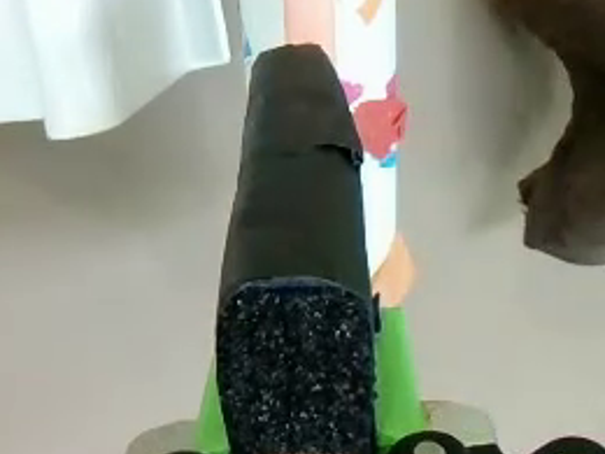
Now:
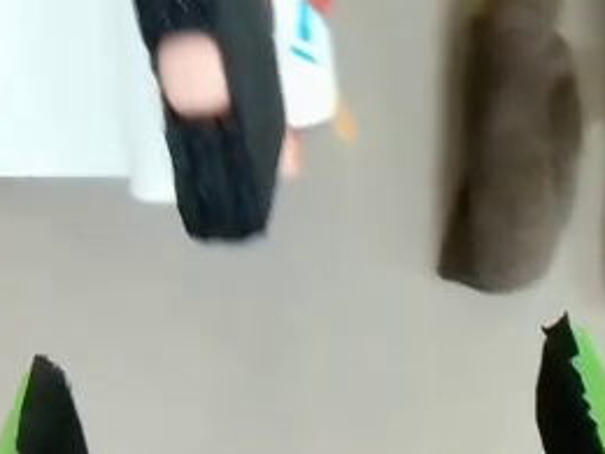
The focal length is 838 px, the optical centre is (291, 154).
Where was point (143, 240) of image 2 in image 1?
[115, 191]
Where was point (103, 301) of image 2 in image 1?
[77, 250]
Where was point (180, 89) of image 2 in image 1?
moved
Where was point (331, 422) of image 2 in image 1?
hidden
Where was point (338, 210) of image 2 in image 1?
hidden
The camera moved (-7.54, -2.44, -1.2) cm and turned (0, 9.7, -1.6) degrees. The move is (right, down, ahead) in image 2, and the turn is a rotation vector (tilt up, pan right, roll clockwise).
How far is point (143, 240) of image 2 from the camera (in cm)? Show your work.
Match in image 1: (115, 191)
Lens distortion: small
Corrected for the turn = (115, 191) rotated by (0, -9.7, 1.6) degrees = (-41, 186)
Parallax in x = -41 − 143 = -184 px
Pixels from centre = -41 − 291 = -332 px
Depth = (focal length × move right − pixels from centre × move ahead) / parallax = (838 × (-7.54) − (-332) × (-1.2)) / (-184) = (-6318.52 − 398.4) / (-184) = -6716.92 / (-184) = 36.5 cm
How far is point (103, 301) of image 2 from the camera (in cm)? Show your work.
Match in image 1: (77, 250)
Lens distortion: small
Corrected for the turn = (77, 250) rotated by (0, -9.7, 1.6) degrees = (-85, 247)
Parallax in x = -85 − 103 = -188 px
Pixels from centre = -85 − 291 = -376 px
Depth = (focal length × move right − pixels from centre × move ahead) / parallax = (838 × (-7.54) − (-376) × (-1.2)) / (-188) = (-6318.52 − 451.2) / (-188) = -6769.72 / (-188) = 36.0 cm
